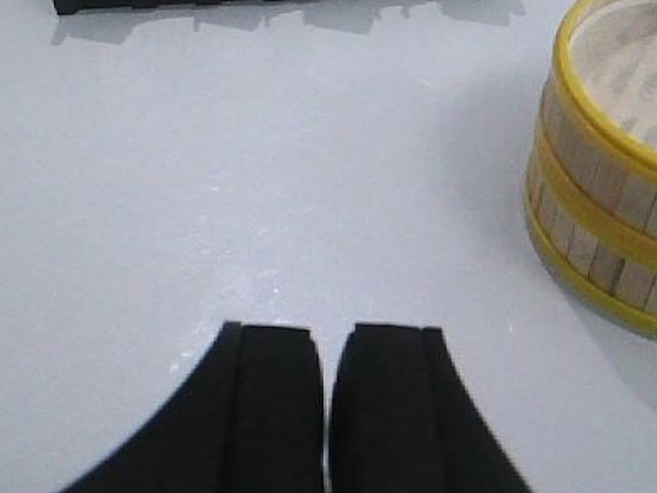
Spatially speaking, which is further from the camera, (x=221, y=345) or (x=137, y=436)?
(x=221, y=345)

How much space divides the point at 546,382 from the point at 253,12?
0.420 meters

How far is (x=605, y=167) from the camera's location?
440 millimetres

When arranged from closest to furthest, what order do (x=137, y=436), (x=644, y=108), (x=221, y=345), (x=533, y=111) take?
(x=137, y=436) < (x=221, y=345) < (x=644, y=108) < (x=533, y=111)

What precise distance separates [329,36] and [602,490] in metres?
0.424

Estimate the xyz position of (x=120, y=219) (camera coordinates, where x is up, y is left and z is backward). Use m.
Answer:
(0.019, 0.144, -0.574)

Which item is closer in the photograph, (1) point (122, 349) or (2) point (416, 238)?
(1) point (122, 349)

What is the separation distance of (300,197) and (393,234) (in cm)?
7.3

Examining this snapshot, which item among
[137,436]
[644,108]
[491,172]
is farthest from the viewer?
[491,172]

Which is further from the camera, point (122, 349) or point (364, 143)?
point (364, 143)

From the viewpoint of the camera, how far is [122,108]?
64.8cm

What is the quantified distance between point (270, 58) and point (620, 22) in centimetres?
28.3

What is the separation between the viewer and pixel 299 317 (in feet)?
1.693

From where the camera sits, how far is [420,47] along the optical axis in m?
0.680

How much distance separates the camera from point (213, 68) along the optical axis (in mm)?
675

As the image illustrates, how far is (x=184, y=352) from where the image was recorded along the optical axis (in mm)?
503

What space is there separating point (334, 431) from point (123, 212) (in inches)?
19.49

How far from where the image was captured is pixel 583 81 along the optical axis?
0.501m

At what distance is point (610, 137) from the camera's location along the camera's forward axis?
423mm

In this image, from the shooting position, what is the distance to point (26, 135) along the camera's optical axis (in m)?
0.633

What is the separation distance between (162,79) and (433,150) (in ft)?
0.762

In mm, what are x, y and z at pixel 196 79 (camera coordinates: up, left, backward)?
(136, 108, -667)

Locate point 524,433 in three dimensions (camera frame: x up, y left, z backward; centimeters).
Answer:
(-10.2, -10.7, -45.9)
